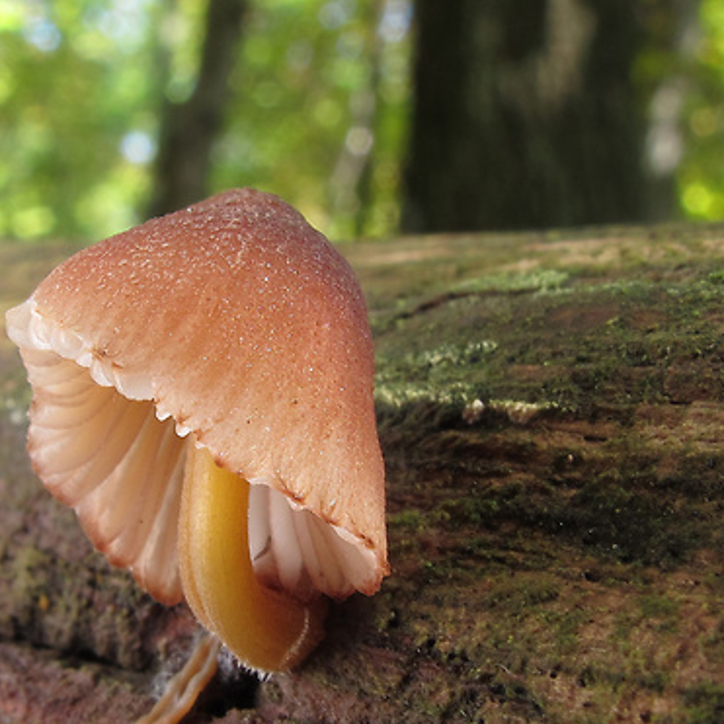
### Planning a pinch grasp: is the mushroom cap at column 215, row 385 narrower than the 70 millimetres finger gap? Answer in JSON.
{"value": true}

